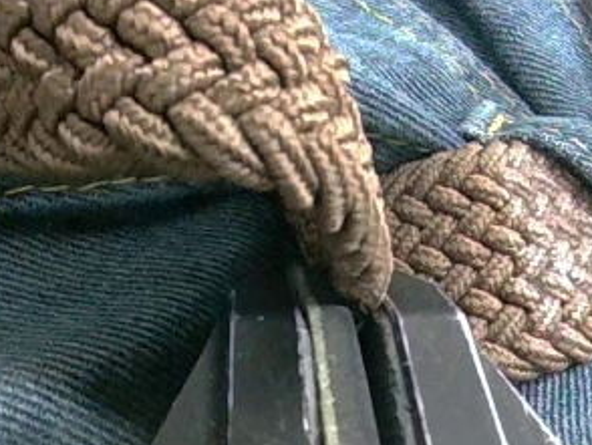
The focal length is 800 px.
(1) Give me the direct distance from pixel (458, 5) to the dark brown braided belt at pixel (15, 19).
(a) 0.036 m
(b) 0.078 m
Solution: (b) 0.078 m
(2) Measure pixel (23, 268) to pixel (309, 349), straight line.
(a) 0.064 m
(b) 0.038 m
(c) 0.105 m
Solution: (b) 0.038 m
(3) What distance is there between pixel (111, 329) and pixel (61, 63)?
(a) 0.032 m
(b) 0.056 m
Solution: (a) 0.032 m
